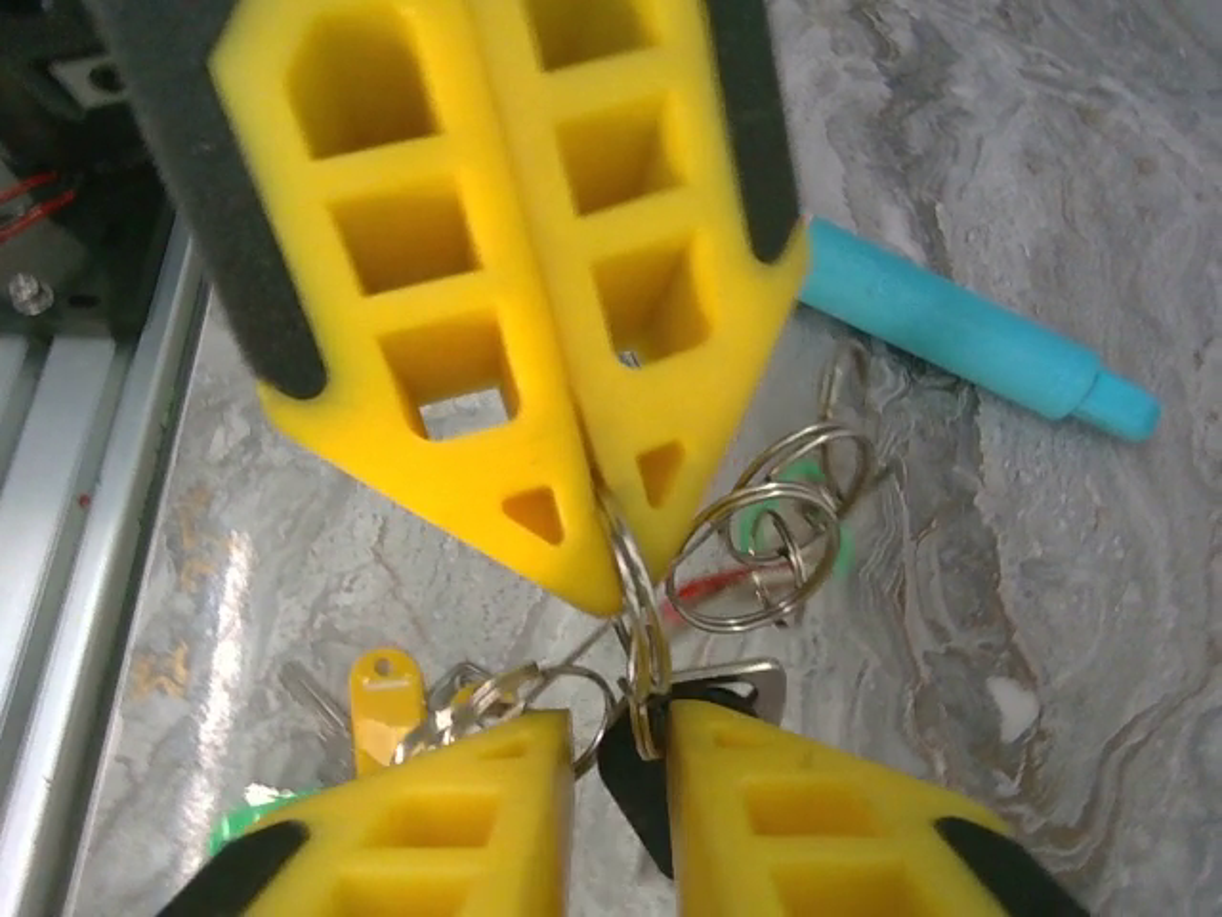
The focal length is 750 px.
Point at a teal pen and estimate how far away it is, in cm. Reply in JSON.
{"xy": [863, 285], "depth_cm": 30.4}
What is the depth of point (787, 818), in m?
0.07
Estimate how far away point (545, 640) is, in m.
0.25
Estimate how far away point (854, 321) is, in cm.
31.5
